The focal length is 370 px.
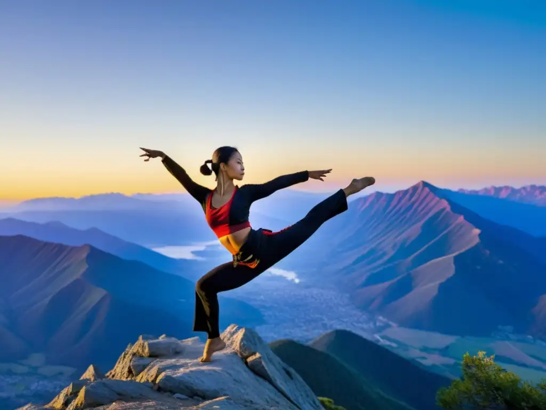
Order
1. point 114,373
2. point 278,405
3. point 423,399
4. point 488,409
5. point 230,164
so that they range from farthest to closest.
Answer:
point 423,399, point 488,409, point 114,373, point 278,405, point 230,164

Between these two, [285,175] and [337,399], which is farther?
[337,399]

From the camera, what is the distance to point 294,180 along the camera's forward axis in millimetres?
6645

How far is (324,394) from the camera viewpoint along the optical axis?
56938 millimetres

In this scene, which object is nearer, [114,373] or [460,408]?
[114,373]

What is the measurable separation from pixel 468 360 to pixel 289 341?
4624 cm

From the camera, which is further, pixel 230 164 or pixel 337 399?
pixel 337 399

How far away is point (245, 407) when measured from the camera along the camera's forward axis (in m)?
7.03

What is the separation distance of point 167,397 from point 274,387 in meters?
3.55

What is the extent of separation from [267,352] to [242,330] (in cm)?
116

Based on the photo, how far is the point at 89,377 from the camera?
15711mm

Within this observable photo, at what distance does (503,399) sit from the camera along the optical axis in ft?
68.1

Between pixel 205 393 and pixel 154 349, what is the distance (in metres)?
3.72

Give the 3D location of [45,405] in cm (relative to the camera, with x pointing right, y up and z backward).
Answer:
(-561, -494, -913)

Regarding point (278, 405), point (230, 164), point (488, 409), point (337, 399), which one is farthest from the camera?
point (337, 399)

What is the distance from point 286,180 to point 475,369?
2206 centimetres

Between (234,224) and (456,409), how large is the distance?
2367 centimetres

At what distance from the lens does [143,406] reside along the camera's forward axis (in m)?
6.85

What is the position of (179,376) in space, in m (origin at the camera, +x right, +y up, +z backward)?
(-2.00, -3.68, -7.96)

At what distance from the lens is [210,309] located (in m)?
7.69

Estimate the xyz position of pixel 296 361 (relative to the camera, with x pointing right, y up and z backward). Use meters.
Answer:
(3.95, -25.99, -61.69)

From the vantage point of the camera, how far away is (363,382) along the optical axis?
6341cm

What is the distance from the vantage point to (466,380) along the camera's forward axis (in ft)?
73.0
